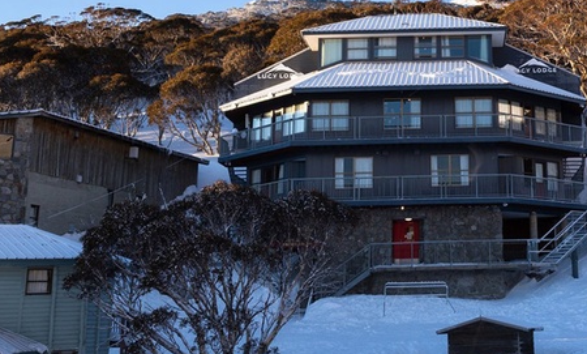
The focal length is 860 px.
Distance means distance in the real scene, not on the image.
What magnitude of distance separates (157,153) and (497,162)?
57.5ft

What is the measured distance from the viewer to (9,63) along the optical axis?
62.1m

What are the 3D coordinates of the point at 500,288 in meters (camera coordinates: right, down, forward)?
(8.20, 4.42, 33.76)

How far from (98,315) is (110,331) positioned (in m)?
0.69

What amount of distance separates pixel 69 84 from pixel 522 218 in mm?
35335

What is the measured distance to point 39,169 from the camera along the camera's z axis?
37079 millimetres

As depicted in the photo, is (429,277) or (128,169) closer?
(429,277)

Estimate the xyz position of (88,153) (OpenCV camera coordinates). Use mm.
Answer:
(-9041, -1067, 39795)

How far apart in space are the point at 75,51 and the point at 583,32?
117 ft

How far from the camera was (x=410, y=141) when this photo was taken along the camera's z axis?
35986 millimetres

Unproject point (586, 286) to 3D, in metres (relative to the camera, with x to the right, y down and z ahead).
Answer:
(11.34, 4.28, 32.61)

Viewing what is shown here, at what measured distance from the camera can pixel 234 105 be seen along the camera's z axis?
4134cm

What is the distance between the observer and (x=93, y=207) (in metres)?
39.7

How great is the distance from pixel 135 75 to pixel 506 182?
44883 millimetres

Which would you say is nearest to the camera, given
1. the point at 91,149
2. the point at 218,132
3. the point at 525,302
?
the point at 525,302

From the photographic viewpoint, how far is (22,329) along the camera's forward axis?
24.6 m

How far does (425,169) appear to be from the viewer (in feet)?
120

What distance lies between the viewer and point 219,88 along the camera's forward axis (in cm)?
5891

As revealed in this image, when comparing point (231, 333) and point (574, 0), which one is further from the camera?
point (574, 0)

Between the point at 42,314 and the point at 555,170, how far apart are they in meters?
23.4

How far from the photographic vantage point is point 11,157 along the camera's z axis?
36.5 m

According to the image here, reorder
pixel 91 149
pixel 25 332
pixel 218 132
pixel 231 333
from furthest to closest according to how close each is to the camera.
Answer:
pixel 218 132
pixel 91 149
pixel 25 332
pixel 231 333

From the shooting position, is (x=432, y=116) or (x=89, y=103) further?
(x=89, y=103)
